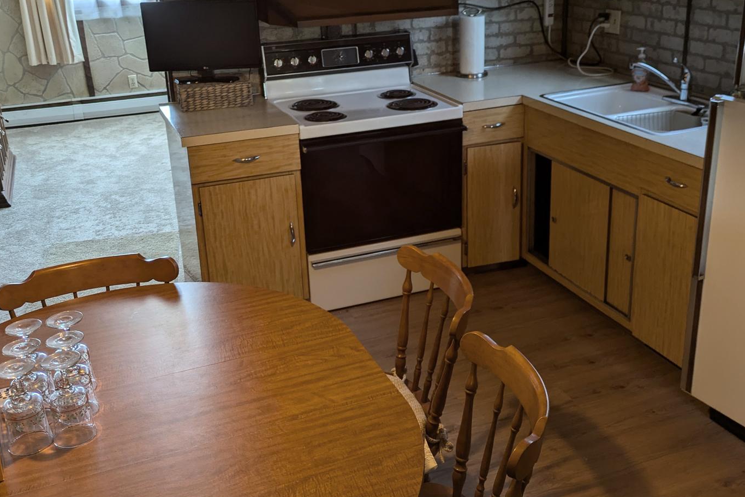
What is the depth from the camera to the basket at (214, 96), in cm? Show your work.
Edge pixels: (176, 96), (253, 93)
Physical size across the view ≈ 36.0 cm
Size in pixels = √((253 - 176)² + (96 - 93)²) = 77 px
Focal length ≈ 810 px
Depth = focal length × physical size / size in pixels = 810 × 36.0 / 77 = 378.7 cm
